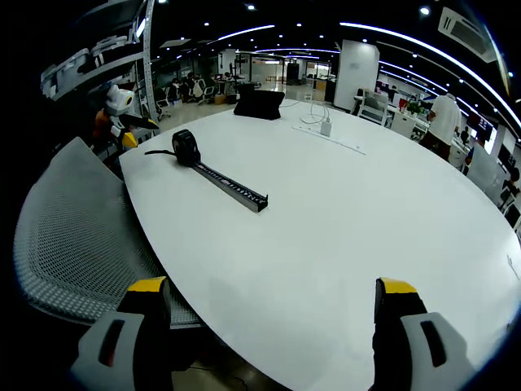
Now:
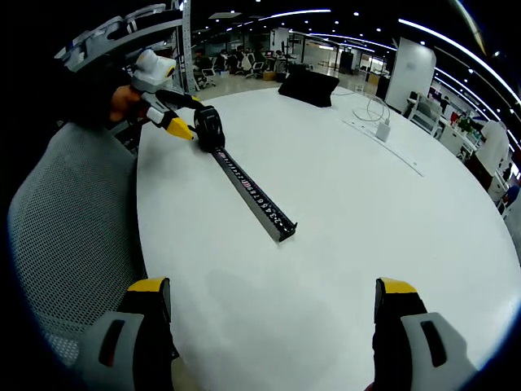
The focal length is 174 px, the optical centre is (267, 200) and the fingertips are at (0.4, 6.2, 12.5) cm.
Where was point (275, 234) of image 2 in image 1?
[254, 207]
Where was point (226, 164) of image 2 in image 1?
[206, 173]
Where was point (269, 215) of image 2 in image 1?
[247, 196]
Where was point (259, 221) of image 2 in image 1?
[240, 203]
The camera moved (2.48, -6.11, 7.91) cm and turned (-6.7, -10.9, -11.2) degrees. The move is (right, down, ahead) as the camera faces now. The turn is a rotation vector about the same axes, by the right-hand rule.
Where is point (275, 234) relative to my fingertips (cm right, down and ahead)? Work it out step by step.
Match in image 1: (254, 207)
Lens distortion: small
Corrected for the turn = (254, 207) rotated by (6.7, 10.9, 11.2) degrees = (288, 187)
Parallax in y = 187 - 234 = -47 px
Pixels from centre = 187 - 200 = -13 px
Depth = (focal length * move down - pixels from centre * move ahead) / parallax = (174 * (-6.11) - (-13) * 7.91) / (-47) = (-1063.14 - (-102.83)) / (-47) = -960.31 / (-47) = 20.4 cm
Right of the camera = (x - centre x) * depth / focal length = (275 - 267) * 20.4 / 174 = 0.9 cm
Down from the camera = (y - centre y) * depth / focal length = (234 - 200) * 20.4 / 174 = 4.0 cm
Offset = (right, down, depth) - fingertips = (0.9, 4.0, 20.4) - (0.4, 6.2, 12.5) = (0.5, -2.2, 7.9) cm
Between the fingers? no
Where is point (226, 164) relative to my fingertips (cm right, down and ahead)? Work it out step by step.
Match in image 1: (206, 173)
Lens distortion: too large to triangulate
Depth: about 29.2 cm
Right of the camera: about -7.1 cm
Down from the camera: about -6.1 cm
Offset = (right, down, depth) - fingertips = (-7.1, -6.1, 29.2) - (0.4, 6.2, 12.5) = (-7.5, -12.3, 16.7) cm
Between the fingers? no
